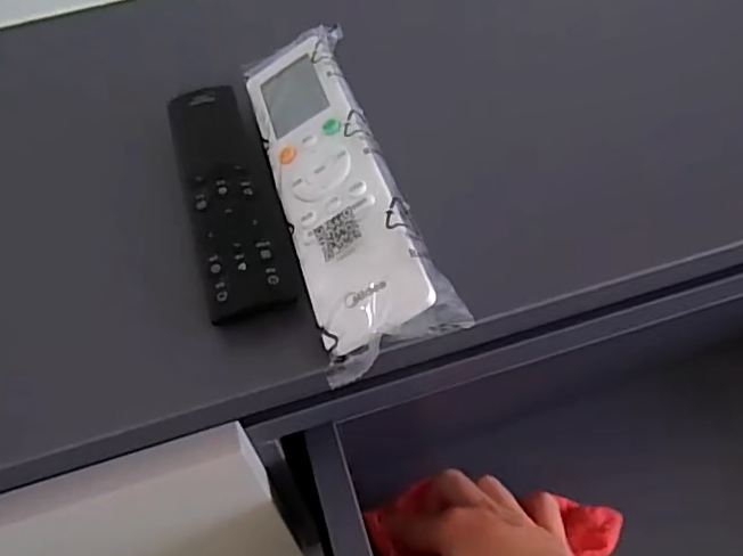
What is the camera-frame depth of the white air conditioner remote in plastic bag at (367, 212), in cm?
30.8
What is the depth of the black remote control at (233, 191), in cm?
31.9
